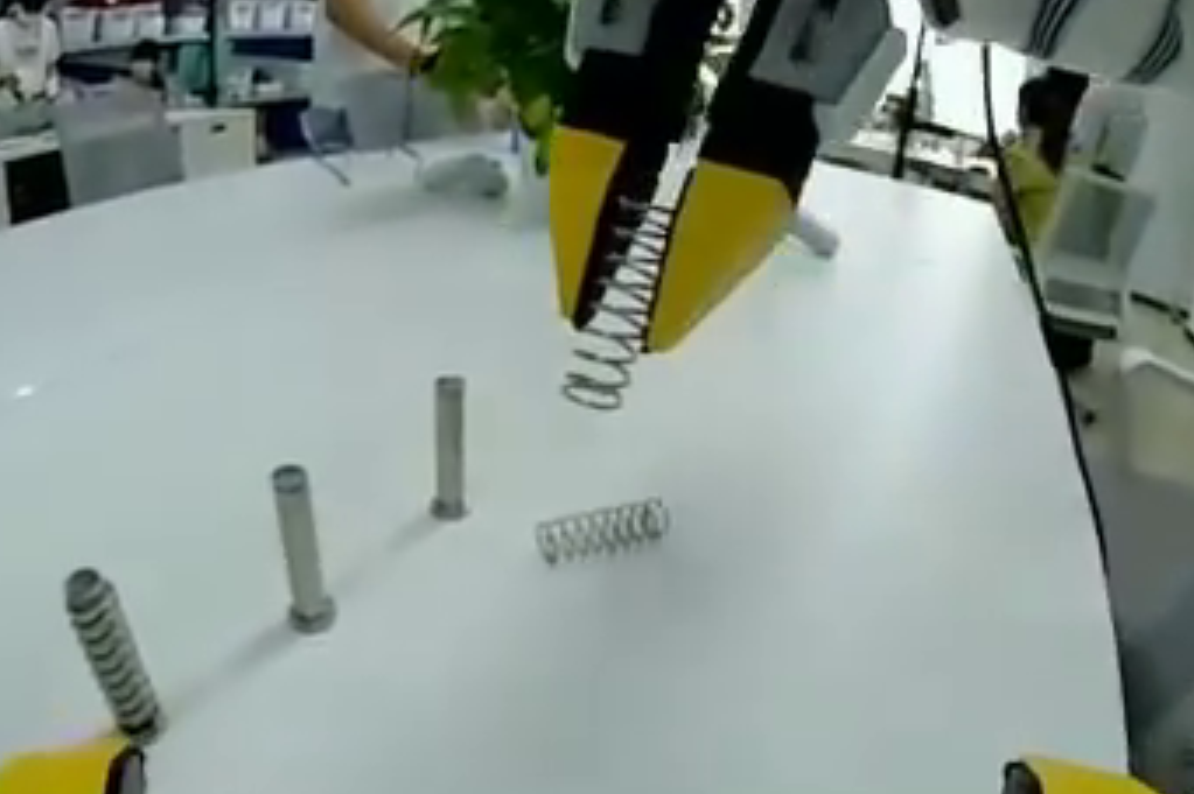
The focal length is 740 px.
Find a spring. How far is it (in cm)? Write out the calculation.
Pixel: (600, 533)
Endpoints: (541, 545), (668, 518)
Apparent size = sqrt((668 - 541)^2 + (545 - 518)^2) = 130 px
Real size: about 5.3 cm
Depth = focal length * real size / apparent size = 740 * 5.3 / 130 = 30.2 cm
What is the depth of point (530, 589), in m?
0.262
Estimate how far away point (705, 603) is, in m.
0.262
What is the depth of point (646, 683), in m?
0.224
